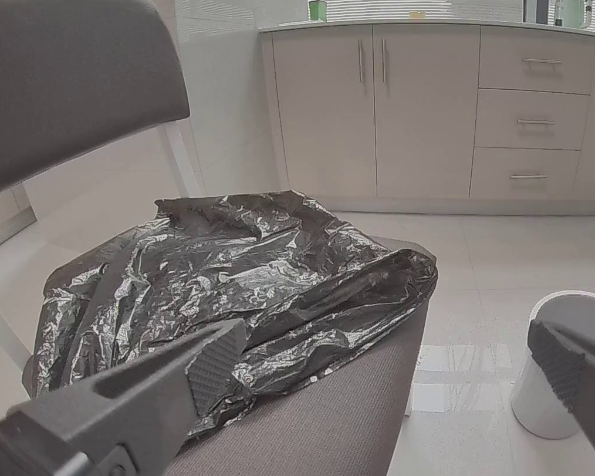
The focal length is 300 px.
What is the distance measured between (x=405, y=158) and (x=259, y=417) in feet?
3.427

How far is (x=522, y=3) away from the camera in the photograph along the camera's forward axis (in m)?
0.921

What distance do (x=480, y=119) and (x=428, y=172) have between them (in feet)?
0.942

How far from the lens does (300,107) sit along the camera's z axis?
1092 mm

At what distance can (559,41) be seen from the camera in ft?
2.013

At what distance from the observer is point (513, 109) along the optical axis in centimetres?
81.1

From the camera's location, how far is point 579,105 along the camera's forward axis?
696 mm

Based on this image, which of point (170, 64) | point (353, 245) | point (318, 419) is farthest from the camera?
point (170, 64)

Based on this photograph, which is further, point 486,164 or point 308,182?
point 308,182

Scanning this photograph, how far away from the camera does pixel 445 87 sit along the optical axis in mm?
862

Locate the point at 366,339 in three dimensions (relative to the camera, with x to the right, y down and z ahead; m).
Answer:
(0.053, 0.085, 0.246)

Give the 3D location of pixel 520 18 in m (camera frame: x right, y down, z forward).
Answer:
(1.066, -1.079, 0.967)

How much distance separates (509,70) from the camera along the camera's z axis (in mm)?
744

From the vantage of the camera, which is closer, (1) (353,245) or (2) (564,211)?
(1) (353,245)

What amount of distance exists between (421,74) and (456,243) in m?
0.635

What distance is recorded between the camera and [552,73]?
2.240 ft

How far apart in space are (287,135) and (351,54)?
40.8cm

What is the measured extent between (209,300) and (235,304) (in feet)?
0.090

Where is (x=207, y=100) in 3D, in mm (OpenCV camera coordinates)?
(-265, -367, 797)

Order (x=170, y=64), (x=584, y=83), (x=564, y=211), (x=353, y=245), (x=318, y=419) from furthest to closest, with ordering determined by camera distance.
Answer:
(x=564, y=211), (x=584, y=83), (x=170, y=64), (x=353, y=245), (x=318, y=419)

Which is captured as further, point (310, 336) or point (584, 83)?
point (584, 83)

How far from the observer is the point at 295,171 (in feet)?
4.118

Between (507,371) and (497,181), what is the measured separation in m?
0.727
